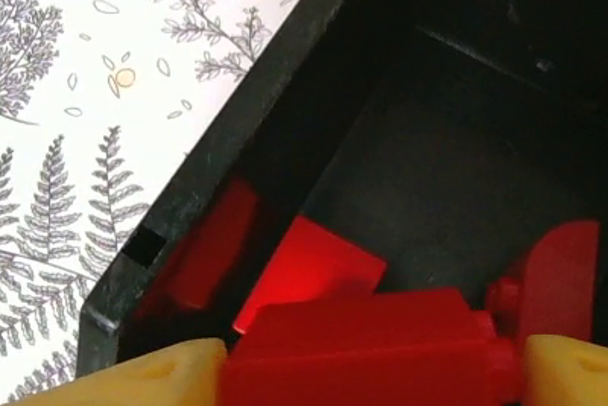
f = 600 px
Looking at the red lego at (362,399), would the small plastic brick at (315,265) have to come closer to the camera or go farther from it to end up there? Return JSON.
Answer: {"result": "closer"}
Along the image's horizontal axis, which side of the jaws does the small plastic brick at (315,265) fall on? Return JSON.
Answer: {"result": "left"}
